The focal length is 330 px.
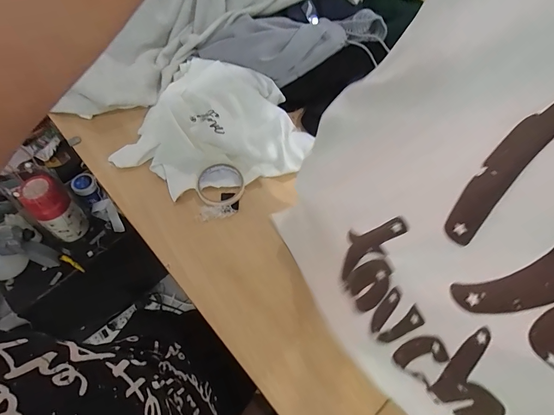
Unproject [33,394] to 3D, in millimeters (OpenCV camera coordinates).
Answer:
(-120, 92, 151)

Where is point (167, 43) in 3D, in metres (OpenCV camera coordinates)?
(-0.249, -0.371, 0.717)

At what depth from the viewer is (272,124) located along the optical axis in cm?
62.6

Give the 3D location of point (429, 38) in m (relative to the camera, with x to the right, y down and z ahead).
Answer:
(0.156, -0.175, 0.352)

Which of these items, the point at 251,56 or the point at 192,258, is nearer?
the point at 192,258

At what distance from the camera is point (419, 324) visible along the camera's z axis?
325mm

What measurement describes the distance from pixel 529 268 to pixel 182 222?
0.46 meters

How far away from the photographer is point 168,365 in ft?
1.39

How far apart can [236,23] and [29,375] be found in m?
0.71

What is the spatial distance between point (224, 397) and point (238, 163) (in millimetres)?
420

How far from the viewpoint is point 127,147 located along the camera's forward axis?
2.037 feet

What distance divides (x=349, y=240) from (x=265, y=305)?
0.574ft

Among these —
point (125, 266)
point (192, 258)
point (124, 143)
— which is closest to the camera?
point (192, 258)

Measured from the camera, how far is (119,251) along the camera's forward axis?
0.89 m

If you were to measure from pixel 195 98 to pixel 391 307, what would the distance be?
0.47m

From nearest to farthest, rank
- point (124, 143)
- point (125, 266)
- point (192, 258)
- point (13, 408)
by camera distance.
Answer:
point (13, 408) → point (192, 258) → point (124, 143) → point (125, 266)

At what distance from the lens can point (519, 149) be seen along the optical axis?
257 mm

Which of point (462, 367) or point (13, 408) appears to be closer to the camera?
point (13, 408)

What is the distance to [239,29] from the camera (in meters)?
0.67

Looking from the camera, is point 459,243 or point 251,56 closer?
point 459,243

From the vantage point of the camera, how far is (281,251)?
53.7cm

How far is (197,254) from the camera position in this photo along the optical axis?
0.53 metres

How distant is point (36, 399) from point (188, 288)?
1.168 ft
